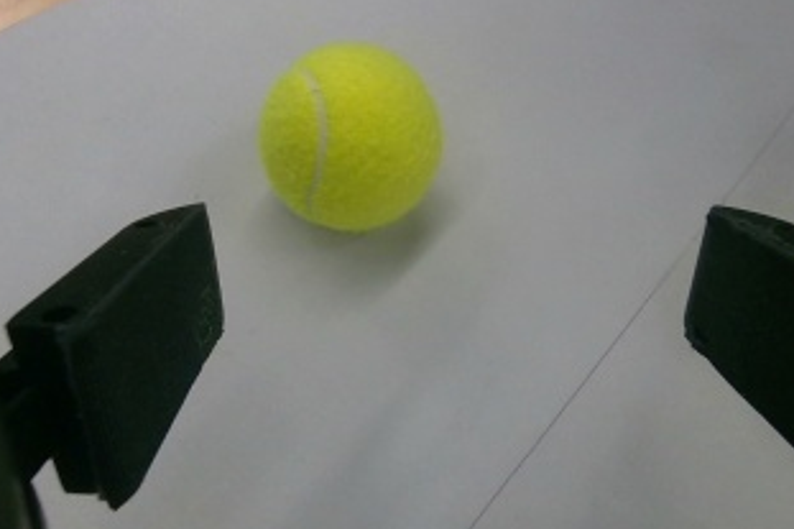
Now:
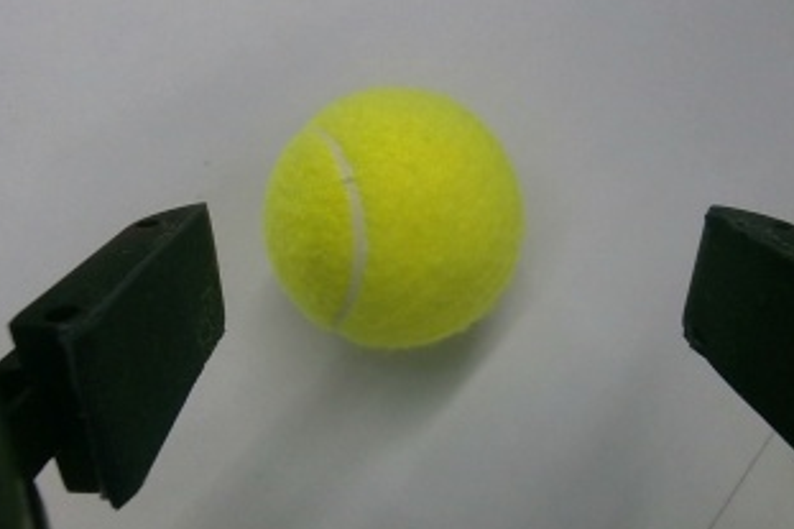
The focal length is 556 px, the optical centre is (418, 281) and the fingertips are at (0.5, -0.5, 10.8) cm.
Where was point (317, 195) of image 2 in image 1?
[296, 102]
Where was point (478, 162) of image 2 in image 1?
[415, 96]
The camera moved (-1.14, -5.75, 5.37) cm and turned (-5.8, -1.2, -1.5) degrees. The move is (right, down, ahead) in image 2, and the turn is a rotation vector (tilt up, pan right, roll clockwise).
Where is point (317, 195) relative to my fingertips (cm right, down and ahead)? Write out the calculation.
Match in image 1: (296, 102)
Lens distortion: small
Corrected for the turn = (296, 102) rotated by (5.8, 1.2, 1.5) degrees = (309, 35)
Disparity in y = 35 - 195 = -160 px
Pixels from centre = 35 - 281 = -246 px
Depth = (focal length * move down - pixels from centre * move ahead) / disparity = (556 * (-5.75) - (-246) * 5.37) / (-160) = (-3197 - (-1321.02)) / (-160) = -1875.98 / (-160) = 11.7 cm
Right of the camera = (x - centre x) * depth / focal length = (317 - 418) * 11.7 / 556 = -2.1 cm
Down from the camera = (y - centre y) * depth / focal length = (195 - 281) * 11.7 / 556 = -1.8 cm
From the fingertips = (right, down, depth) - fingertips = (-2.1, -1.8, 11.7) - (0.5, -0.5, 10.8) = (-2.6, -1.3, 0.9) cm
Between the fingers? maybe
